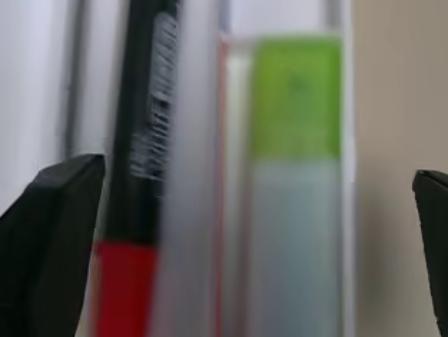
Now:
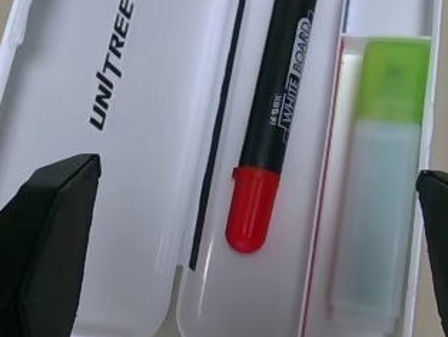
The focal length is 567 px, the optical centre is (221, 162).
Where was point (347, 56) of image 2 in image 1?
[233, 63]
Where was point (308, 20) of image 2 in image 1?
[171, 17]
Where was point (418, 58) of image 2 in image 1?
[327, 63]
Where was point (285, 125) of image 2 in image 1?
[156, 174]
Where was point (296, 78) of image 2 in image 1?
[165, 103]
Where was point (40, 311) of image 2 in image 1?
on the gripper
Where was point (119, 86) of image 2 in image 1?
out of view
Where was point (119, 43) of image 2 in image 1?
out of view
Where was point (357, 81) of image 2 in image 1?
[249, 98]
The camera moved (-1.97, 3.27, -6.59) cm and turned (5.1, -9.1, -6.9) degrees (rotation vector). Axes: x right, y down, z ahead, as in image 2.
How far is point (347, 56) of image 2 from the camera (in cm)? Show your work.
Match in image 1: (233, 63)
Lens distortion: small
Corrected for the turn = (233, 63) rotated by (-5.1, 9.1, 6.9) degrees = (332, 121)
Shift in y = 121 − 56 = 65 px
Pixels from centre = 121 − 162 = -41 px
Depth = (focal length × move down − pixels from centre × move ahead) ÷ shift = (567 × 3.27 − (-41) × (-6.59)) ÷ 65 = (1854.09 − 270.19) ÷ 65 = 1583.9 ÷ 65 = 24.4 cm
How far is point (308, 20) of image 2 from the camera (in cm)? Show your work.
Match in image 1: (171, 17)
Lens distortion: small
Corrected for the turn = (171, 17) rotated by (-5.1, 9.1, 6.9) degrees = (276, 70)
Shift in y = 70 − 20 = 50 px
Pixels from centre = 70 − 162 = -92 px
Depth = (focal length × move down − pixels from centre × move ahead) ÷ shift = (567 × 3.27 − (-92) × (-6.59)) ÷ 50 = (1854.09 − 606.28) ÷ 50 = 1247.81 ÷ 50 = 25.0 cm
